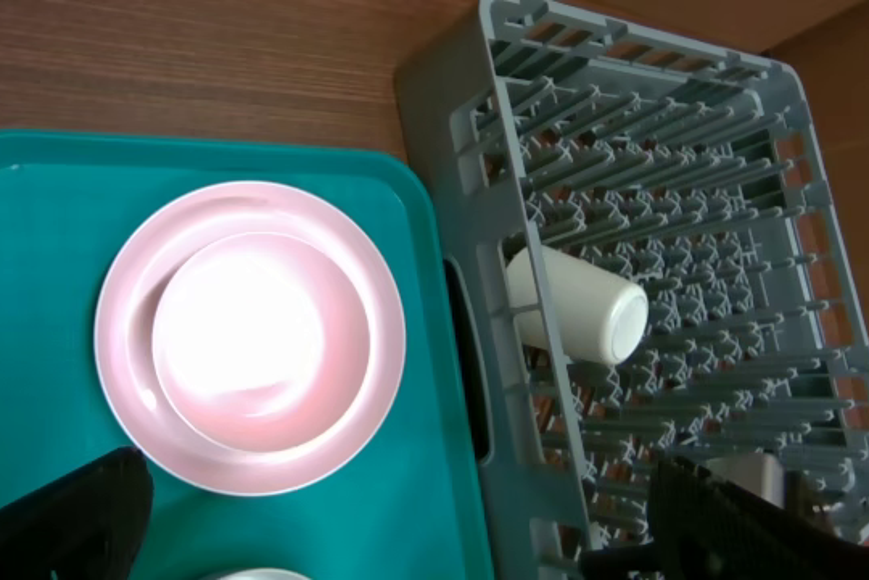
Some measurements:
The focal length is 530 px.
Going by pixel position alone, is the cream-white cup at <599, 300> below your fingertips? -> No.
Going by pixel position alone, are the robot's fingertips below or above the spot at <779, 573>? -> In the image, the robot's fingertips are above the spot at <779, 573>.
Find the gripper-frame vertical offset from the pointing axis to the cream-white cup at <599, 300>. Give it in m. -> Shift 0.080 meters down.
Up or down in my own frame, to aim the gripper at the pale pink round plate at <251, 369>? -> Move the gripper down.
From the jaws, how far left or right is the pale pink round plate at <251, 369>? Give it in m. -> It's 0.091 meters to the left.
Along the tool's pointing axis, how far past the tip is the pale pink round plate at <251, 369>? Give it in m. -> About 0.192 meters, forward only.
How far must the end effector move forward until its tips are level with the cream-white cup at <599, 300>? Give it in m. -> That'd be 0.226 meters.
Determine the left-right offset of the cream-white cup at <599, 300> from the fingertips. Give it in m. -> It's 0.126 meters to the right.
